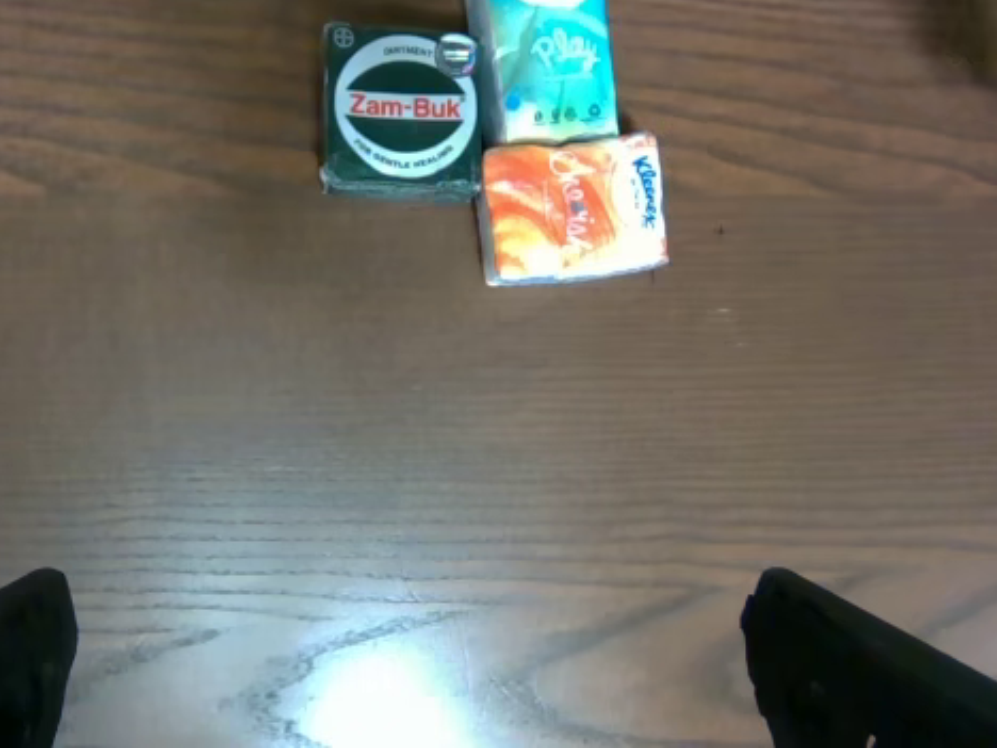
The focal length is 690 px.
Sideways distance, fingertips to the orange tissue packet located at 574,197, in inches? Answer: About 2.6 inches to the right, I think.
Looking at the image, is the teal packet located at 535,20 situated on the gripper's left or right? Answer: Right, as far as I can tell.
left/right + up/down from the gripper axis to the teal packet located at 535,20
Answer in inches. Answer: Shift 2.0 inches to the right and 3.0 inches up.
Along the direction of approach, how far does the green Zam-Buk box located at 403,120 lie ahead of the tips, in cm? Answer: Still 21.4 centimeters.
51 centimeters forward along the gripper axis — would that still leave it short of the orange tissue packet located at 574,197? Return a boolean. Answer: False
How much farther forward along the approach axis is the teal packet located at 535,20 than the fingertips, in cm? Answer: About 22.8 centimeters.
